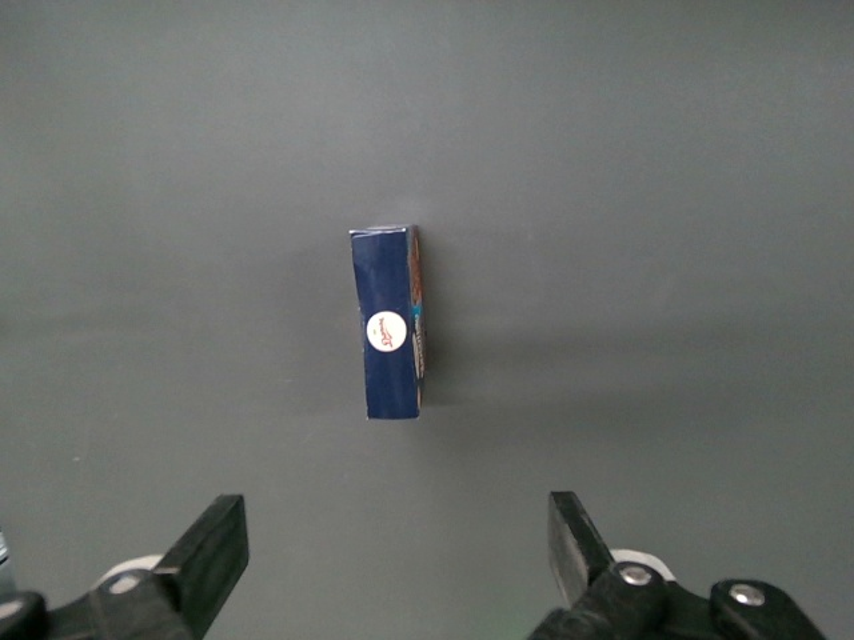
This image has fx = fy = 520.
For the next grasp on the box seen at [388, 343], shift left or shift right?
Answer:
left
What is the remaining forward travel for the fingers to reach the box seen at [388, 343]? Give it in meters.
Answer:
0.239
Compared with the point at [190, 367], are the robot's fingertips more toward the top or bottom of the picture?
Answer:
bottom
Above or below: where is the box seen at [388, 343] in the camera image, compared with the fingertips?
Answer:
above
